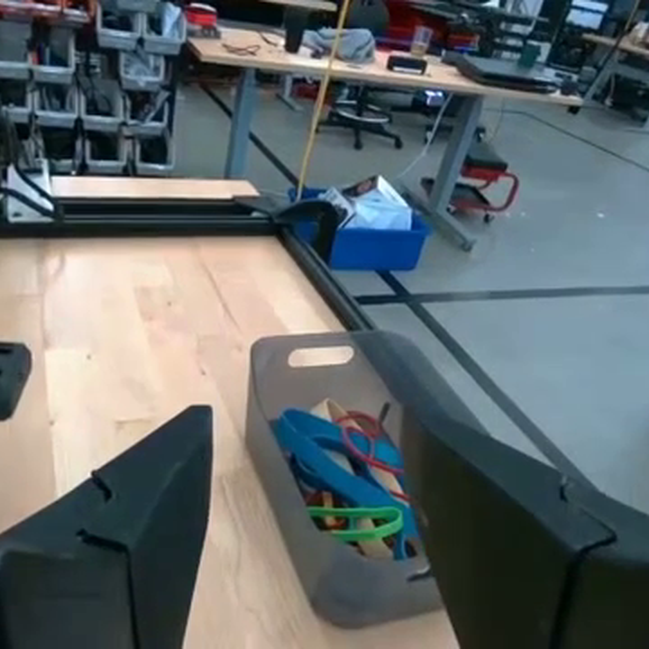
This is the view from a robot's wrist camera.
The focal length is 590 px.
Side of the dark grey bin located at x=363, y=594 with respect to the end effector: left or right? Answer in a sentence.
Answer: Compared with the jaws, the dark grey bin located at x=363, y=594 is off to the right.
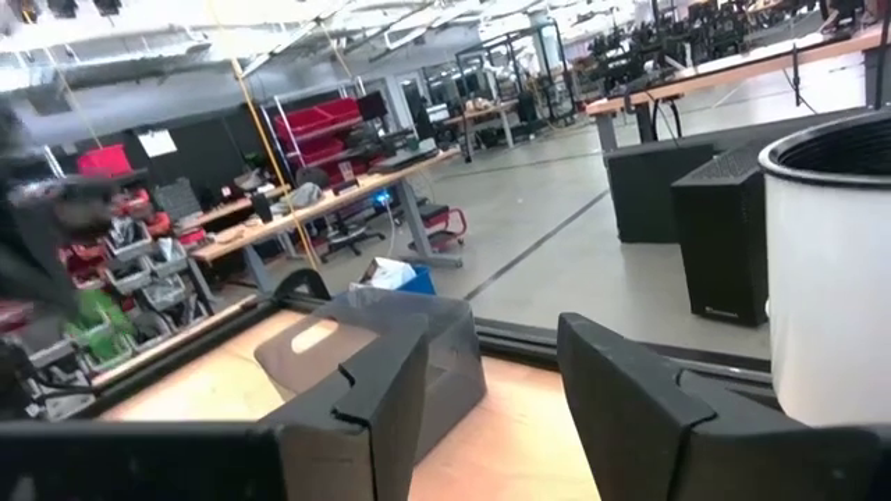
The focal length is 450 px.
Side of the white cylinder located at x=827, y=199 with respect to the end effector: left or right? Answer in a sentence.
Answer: Compared with the jaws, the white cylinder located at x=827, y=199 is off to the right.
